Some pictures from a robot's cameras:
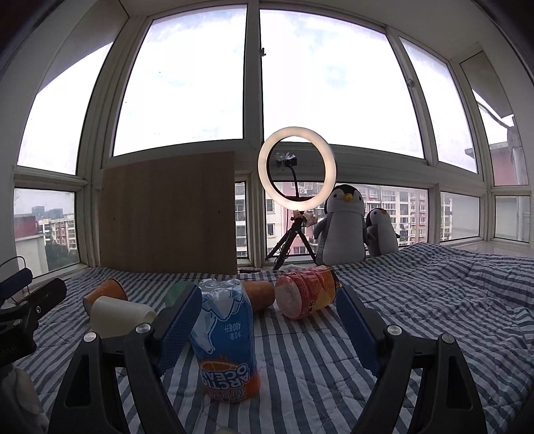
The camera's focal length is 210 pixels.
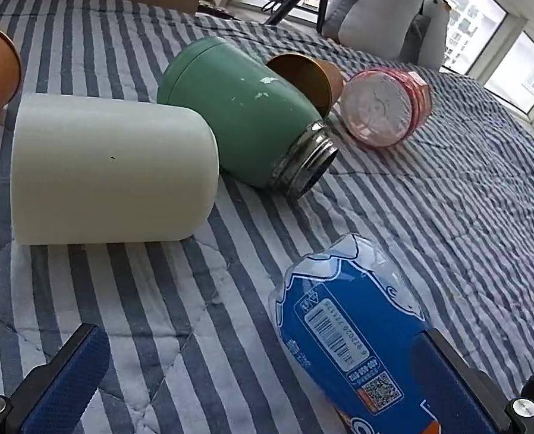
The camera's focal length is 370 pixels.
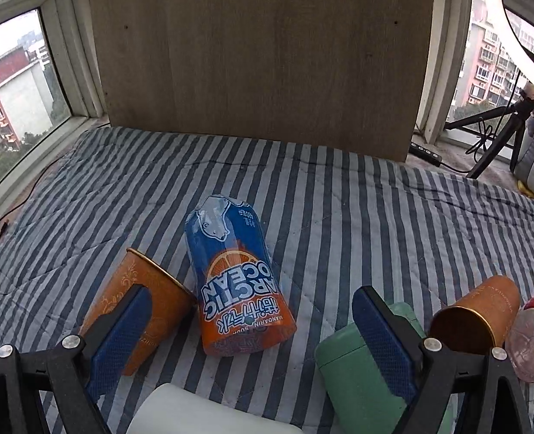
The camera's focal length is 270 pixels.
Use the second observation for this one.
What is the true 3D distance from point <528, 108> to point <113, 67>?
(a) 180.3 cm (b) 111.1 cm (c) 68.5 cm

a

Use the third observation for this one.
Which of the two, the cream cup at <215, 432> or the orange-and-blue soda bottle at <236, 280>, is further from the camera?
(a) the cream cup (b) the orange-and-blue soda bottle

b

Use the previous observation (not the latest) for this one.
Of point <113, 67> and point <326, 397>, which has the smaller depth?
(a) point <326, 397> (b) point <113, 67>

a

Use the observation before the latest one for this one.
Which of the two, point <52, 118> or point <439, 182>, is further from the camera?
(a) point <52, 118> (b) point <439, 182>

b

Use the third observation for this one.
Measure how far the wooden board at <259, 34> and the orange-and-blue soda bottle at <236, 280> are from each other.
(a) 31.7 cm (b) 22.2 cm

a

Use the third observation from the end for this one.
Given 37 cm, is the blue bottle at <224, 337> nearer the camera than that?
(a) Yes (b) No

a

